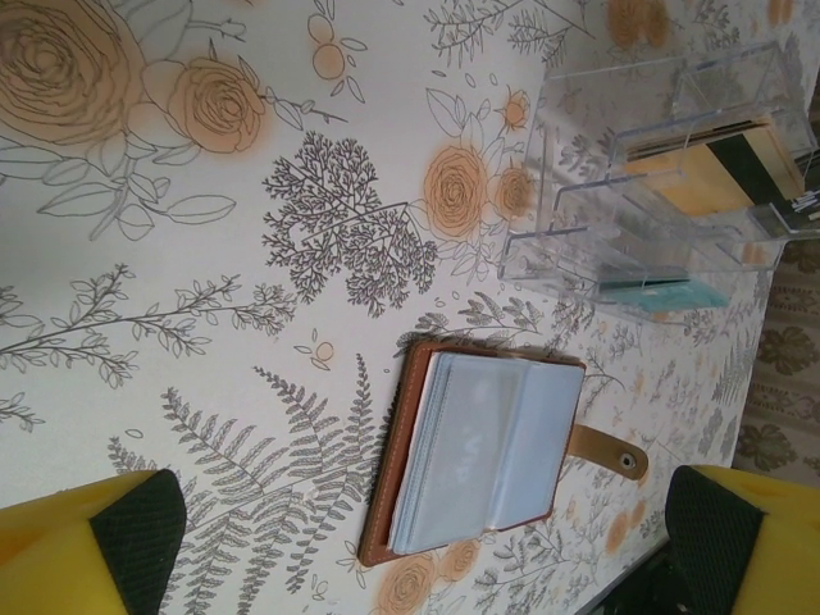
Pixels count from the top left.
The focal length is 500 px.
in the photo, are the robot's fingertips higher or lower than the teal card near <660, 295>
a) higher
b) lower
b)
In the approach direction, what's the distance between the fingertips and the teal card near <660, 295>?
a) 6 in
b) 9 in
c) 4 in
b)
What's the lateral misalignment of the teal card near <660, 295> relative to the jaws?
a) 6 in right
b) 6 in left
a)
